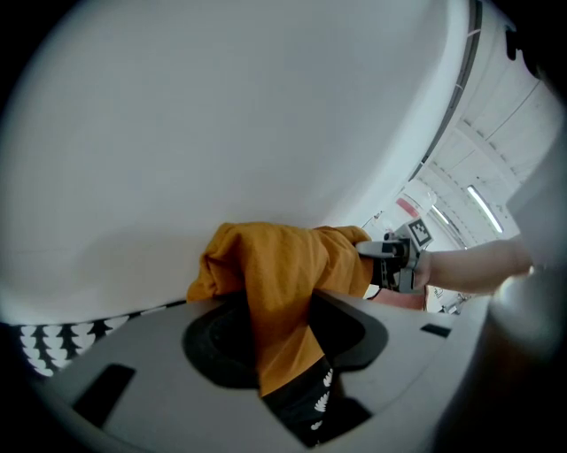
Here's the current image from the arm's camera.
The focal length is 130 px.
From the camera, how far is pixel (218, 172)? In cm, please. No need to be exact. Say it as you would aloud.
Eight centimetres

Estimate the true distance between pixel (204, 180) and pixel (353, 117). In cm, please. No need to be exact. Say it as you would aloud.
Seventeen centimetres

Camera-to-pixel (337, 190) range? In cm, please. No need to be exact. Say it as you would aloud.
Twenty-three centimetres

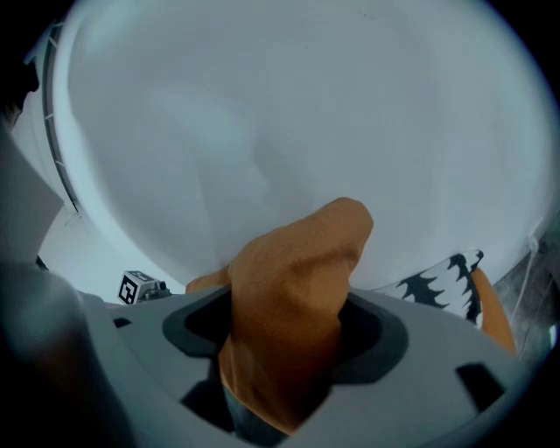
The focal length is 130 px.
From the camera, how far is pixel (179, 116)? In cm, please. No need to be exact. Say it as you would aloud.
Seven centimetres

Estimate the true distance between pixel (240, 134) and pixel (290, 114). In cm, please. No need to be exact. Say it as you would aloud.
Three centimetres

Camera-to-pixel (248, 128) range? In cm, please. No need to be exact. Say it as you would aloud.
Seven centimetres

